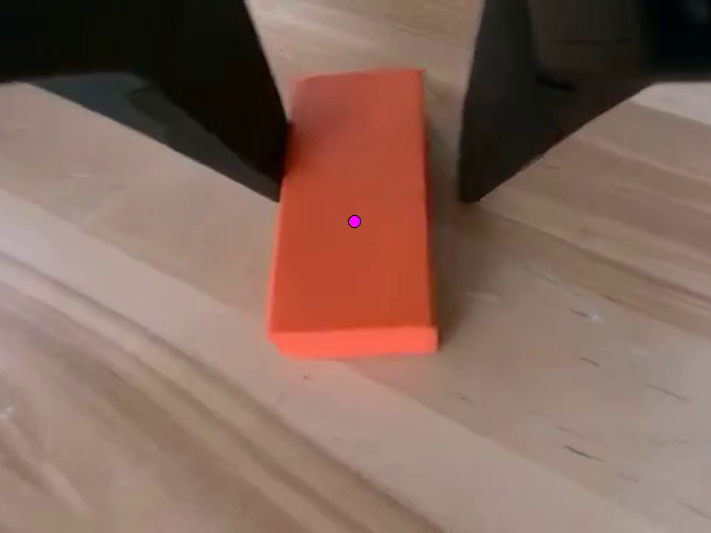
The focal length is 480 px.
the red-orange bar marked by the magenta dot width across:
3 centimetres.
